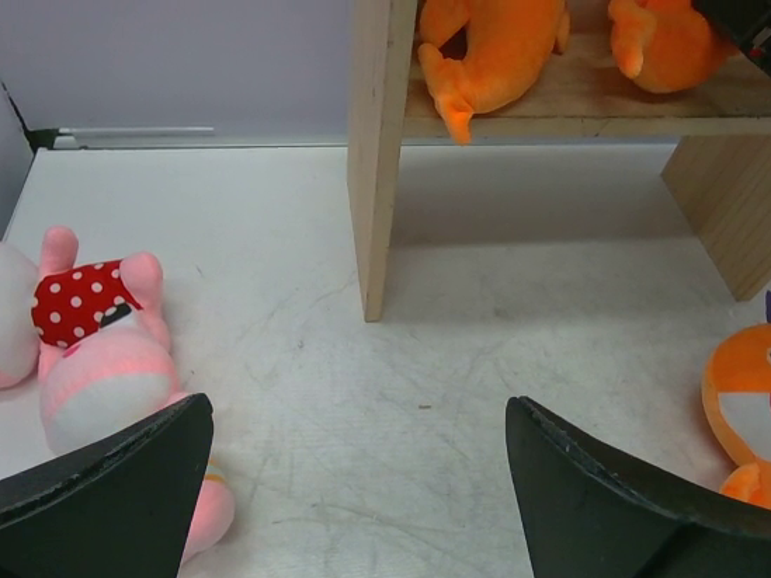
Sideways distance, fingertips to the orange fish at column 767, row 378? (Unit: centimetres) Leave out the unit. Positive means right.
29.0
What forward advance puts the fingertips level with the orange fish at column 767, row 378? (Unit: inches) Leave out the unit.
6.2
